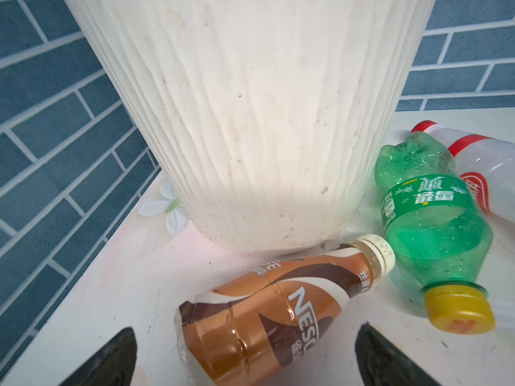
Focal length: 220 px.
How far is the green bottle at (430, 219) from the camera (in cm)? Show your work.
Actual span ≈ 15.5 cm
Opposite edges: (391, 145), (489, 330)
Span in pixels = sqrt((489 - 391)^2 + (330 - 145)^2) = 209 px
Distance = focal length * actual span / span in pixels = 220 * 15.5 / 209 = 16.3 cm
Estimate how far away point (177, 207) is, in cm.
29.6
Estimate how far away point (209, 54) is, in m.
0.096
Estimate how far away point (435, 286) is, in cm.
14.3
